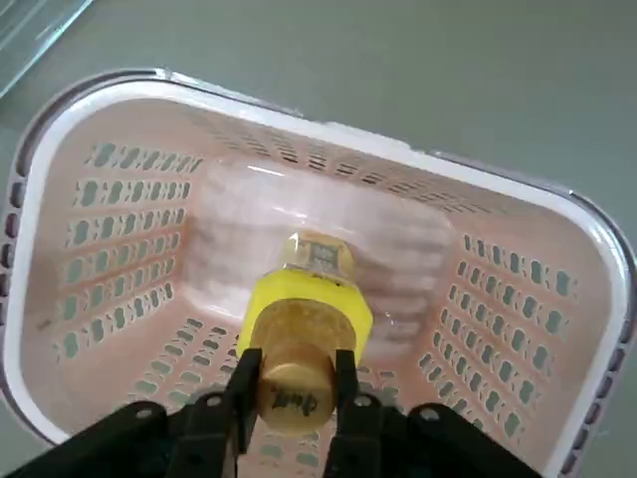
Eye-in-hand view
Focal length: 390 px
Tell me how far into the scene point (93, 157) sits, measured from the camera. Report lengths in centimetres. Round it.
Close to 19 centimetres.
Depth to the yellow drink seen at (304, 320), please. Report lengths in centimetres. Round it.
Close to 16 centimetres.
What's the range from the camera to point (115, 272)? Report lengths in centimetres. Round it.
It's 25 centimetres away.
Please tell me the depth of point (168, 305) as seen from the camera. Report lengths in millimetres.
329 millimetres from the camera.
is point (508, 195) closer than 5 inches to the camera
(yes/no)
no
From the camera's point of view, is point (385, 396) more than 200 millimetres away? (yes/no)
yes
